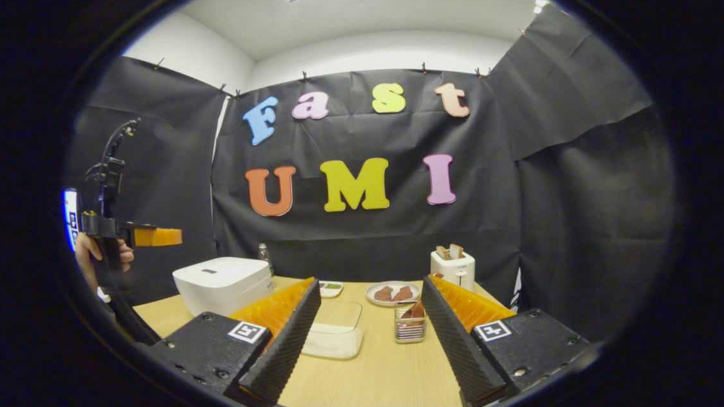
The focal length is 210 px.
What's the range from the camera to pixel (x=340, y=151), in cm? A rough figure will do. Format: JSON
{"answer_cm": 111}

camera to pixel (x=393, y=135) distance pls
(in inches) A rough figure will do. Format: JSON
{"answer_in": 42}

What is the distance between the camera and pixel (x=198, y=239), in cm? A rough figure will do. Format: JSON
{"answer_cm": 94}

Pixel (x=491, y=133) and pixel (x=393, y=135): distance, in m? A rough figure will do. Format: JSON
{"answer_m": 0.60}

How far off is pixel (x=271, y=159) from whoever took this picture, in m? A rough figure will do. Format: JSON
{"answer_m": 1.10}

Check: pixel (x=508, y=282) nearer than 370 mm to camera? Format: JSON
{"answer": false}

